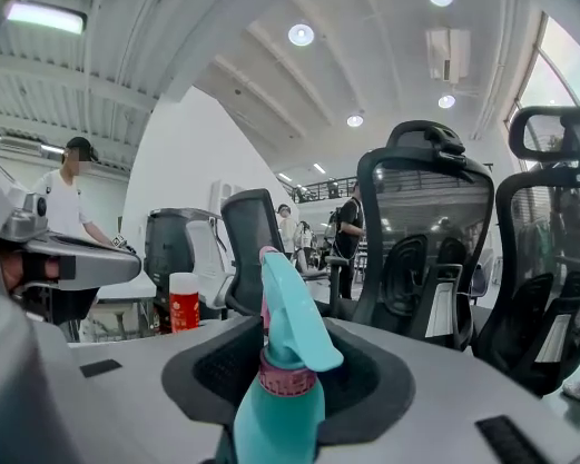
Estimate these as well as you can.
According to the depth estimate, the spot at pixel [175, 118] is 1.61 m from the camera.
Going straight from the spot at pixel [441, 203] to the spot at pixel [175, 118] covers 2.58 m.
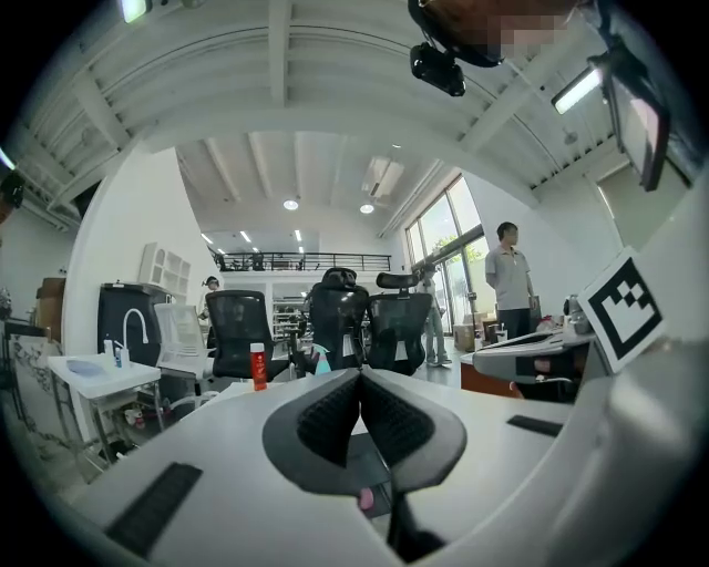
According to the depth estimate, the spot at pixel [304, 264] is 5.89 m from the camera.
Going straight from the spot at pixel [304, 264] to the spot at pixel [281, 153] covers 3.76 m.
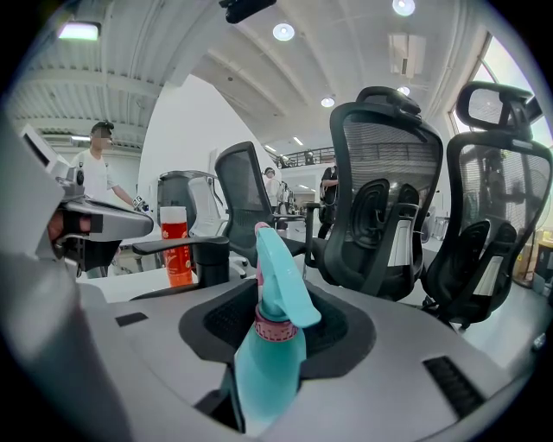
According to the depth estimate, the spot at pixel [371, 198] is 0.40 m from the camera.
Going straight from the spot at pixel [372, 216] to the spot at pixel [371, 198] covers 0.06 m.
